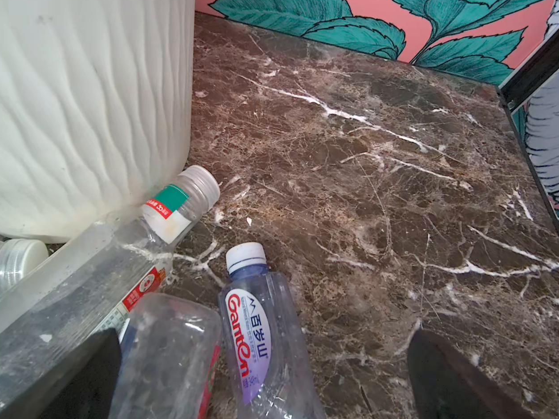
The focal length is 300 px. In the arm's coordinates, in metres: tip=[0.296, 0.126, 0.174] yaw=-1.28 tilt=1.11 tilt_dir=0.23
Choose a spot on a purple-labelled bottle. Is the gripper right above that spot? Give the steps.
Purple-labelled bottle: at (278, 402)
Where the gripper would land: (235, 384)
Offset right in the picture ≈ 0.025 m
Offset up in the picture ≈ -0.010 m
Picture right, in the arm's axes = (cos(yaw), sin(yaw)) = (cos(-1.28), sin(-1.28)) = (0.287, -0.958)
Picture up, in the arm's axes = (-sin(yaw), cos(yaw)) = (0.958, 0.287)
Move = offset right · picture right + offset up · picture up = 0.025 · (0.287, -0.958) + (-0.010) · (0.958, 0.287) = (-0.002, -0.027) m
Target = tip + move = (0.296, 0.126) + (-0.002, -0.027) = (0.294, 0.099) m
Length of the move = √((-0.002)² + (-0.027)²) = 0.027 m
Lined up (within 0.02 m)? 0.027 ≥ 0.02, so no
